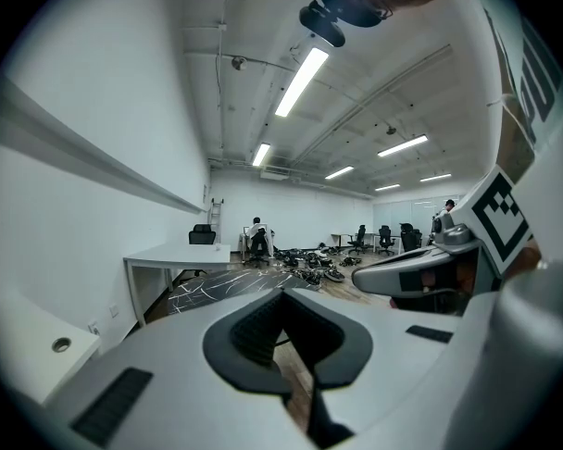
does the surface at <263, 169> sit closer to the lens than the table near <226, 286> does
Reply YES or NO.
NO
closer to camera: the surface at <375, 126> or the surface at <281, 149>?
the surface at <375, 126>
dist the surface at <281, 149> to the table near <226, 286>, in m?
approximately 4.17 m
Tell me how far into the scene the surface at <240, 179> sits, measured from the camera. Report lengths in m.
approximately 4.81 m
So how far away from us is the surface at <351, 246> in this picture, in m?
approximately 6.01 m
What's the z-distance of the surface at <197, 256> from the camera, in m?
approximately 1.23 m
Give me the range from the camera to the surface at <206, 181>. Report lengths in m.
approximately 3.96 m
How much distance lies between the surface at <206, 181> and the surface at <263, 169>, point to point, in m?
approximately 1.89 m
